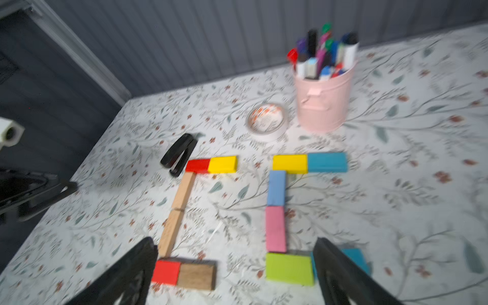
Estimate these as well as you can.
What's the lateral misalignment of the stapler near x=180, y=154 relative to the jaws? Just about 13.6 centimetres left.
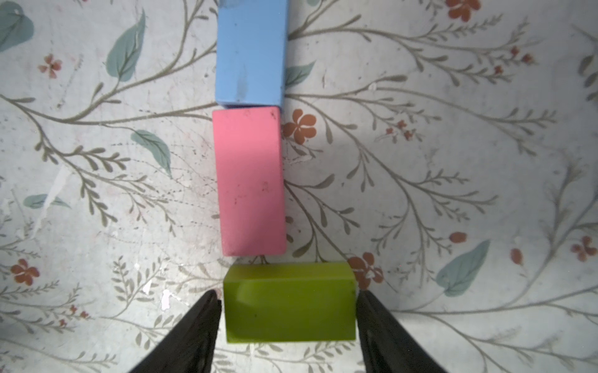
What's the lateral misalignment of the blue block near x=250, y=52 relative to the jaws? Just about 1.7 centimetres left.
